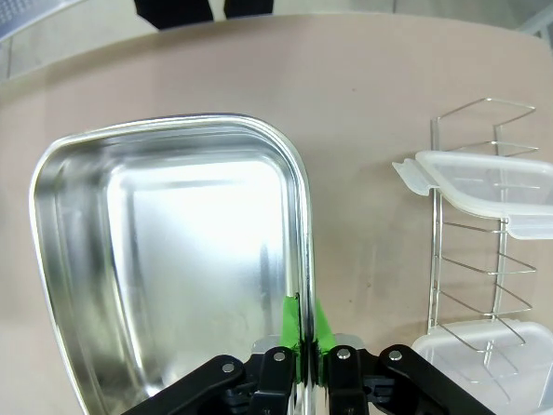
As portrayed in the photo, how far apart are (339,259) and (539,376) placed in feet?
1.207

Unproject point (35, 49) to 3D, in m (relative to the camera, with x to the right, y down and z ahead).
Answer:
(-1.247, -0.822, 1.285)

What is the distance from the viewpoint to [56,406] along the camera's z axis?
14.95 inches

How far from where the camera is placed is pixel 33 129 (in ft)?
1.182

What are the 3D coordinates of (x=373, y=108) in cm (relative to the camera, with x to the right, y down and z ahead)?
(10.3, -10.6, 33.7)

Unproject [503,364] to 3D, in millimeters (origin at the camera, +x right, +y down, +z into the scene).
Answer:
(299, 206, 338)

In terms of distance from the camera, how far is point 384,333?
1.137ft

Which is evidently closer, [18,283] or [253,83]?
[253,83]

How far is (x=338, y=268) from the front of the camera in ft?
1.136

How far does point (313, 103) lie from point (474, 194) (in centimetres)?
19.4

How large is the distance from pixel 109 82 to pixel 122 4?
1313 millimetres

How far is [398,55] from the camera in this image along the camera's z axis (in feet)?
1.089

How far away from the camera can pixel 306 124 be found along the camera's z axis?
34.2 cm

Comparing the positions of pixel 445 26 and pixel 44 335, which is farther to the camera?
pixel 44 335

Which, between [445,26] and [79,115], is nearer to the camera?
[445,26]

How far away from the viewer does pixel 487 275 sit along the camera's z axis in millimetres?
335

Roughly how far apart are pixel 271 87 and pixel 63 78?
0.903ft

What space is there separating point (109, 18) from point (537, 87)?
1629mm

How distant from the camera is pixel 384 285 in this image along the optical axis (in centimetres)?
34.4

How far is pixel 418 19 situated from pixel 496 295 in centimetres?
34.3

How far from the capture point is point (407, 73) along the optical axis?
1.090 ft
